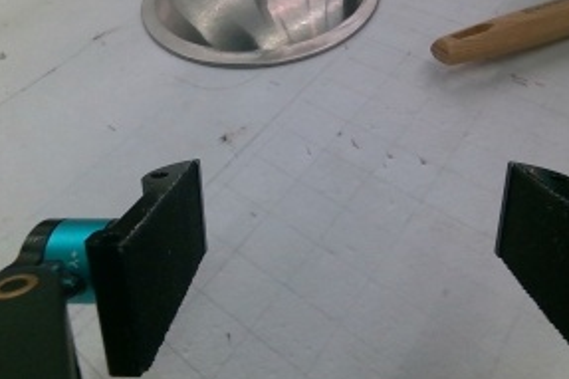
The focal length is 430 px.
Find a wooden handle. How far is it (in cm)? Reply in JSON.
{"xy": [550, 22], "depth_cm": 21.5}
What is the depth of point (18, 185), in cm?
18.8
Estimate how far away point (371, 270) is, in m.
0.156
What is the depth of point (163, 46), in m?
0.240
